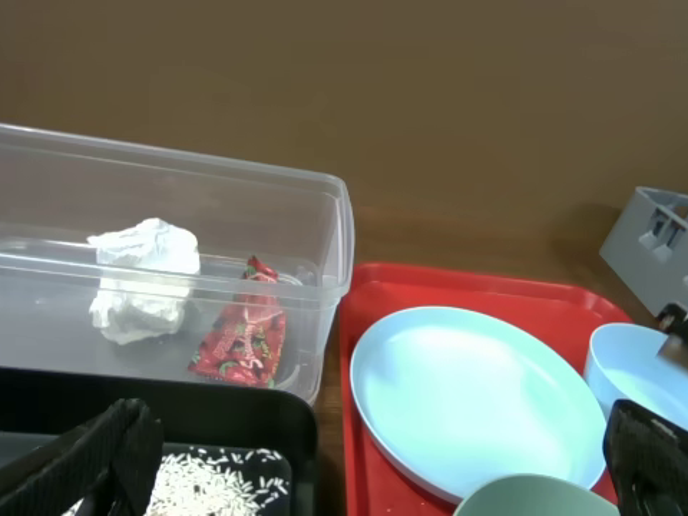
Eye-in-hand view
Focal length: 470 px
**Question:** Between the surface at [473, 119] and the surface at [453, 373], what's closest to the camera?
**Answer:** The surface at [453, 373] is nearer.

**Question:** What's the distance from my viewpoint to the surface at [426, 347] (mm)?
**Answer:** About 380 mm.

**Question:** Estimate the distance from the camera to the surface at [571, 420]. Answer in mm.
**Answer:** Roughly 327 mm.

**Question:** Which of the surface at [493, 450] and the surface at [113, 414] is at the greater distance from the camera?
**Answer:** Farther: the surface at [493, 450]

